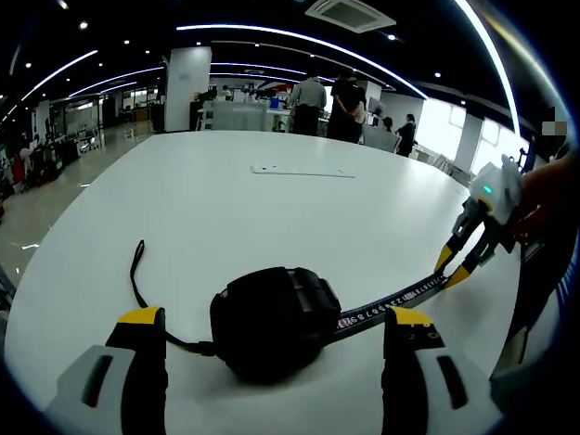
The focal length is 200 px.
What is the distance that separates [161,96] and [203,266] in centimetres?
587.4

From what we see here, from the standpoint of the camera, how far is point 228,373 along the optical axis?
11.0 centimetres

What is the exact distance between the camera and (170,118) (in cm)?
390.6

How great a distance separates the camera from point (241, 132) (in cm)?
86.4

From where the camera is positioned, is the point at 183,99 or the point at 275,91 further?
the point at 275,91

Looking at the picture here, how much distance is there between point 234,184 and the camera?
0.374m

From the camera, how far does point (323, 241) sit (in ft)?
0.884

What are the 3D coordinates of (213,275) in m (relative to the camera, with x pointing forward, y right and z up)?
(0.190, -0.080, -0.060)

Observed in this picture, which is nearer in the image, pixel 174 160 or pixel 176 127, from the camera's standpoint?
pixel 174 160

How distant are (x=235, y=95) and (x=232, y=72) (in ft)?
4.616

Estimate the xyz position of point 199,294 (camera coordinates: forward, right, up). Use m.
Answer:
(0.166, -0.087, -0.075)

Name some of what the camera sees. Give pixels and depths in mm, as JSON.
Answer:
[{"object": "black tape measure case", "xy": [275, 320], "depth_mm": 84}, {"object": "table", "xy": [274, 213], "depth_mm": 307}]

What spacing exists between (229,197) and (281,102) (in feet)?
18.451

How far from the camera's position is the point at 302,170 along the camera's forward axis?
0.501 metres

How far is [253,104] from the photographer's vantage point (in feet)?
4.616

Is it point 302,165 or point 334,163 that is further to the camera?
point 334,163

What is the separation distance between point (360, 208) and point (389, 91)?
24.225ft

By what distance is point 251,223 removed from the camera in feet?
0.904
